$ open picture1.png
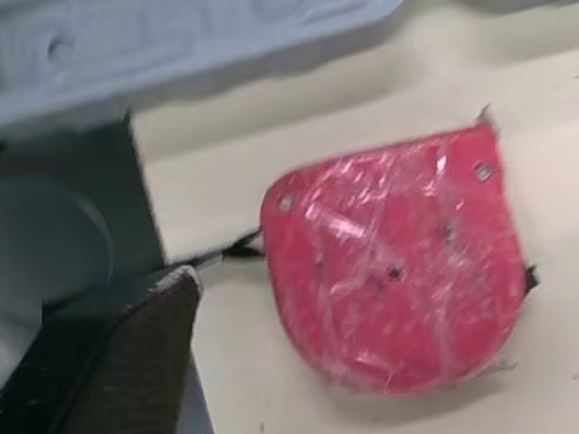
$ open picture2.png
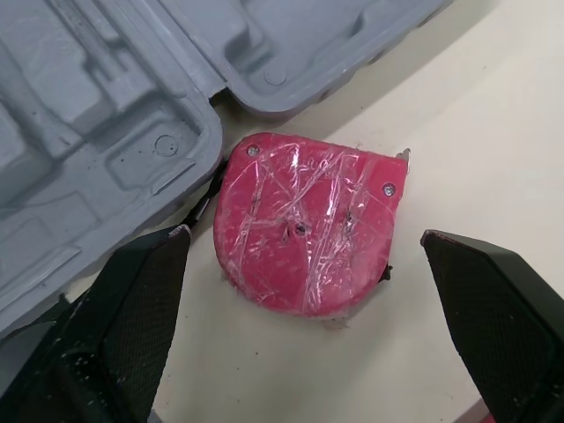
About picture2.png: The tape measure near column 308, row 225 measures 5.7 cm across.
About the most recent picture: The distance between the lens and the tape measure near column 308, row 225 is 10.7 cm.
